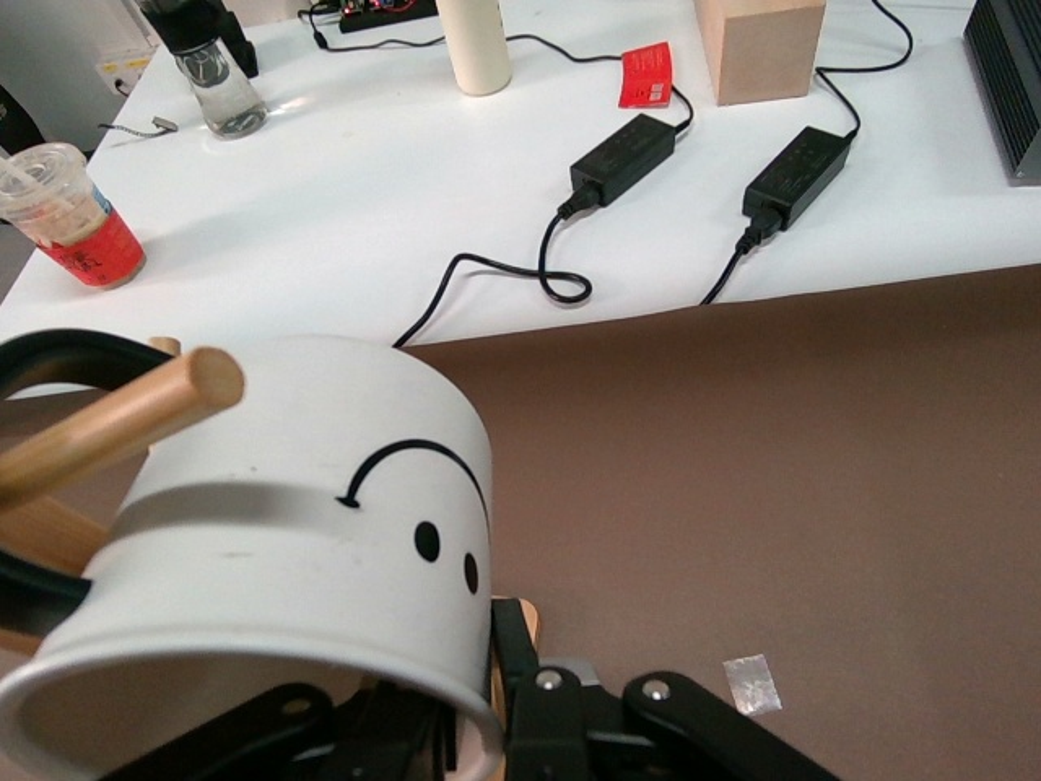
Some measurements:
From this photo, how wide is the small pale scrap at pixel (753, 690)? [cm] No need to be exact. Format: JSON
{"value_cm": 2}
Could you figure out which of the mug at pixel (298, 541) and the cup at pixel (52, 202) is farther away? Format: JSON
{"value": "cup"}
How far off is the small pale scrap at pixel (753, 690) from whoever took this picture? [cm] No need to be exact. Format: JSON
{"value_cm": 35}
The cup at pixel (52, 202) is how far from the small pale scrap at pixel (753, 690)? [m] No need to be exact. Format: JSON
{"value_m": 0.70}
